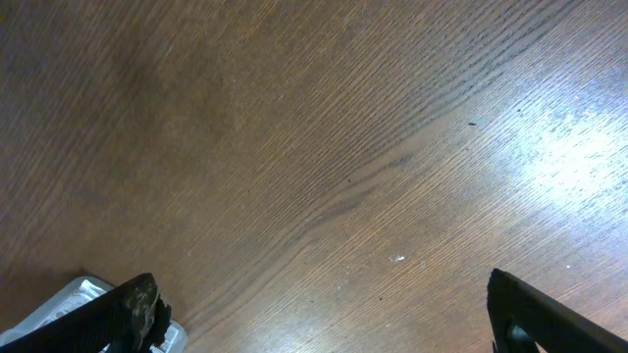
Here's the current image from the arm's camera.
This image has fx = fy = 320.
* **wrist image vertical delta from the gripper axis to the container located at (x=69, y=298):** Down: 4.9 inches
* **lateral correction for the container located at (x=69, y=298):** Left
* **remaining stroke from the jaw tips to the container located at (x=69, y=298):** 4.5 inches
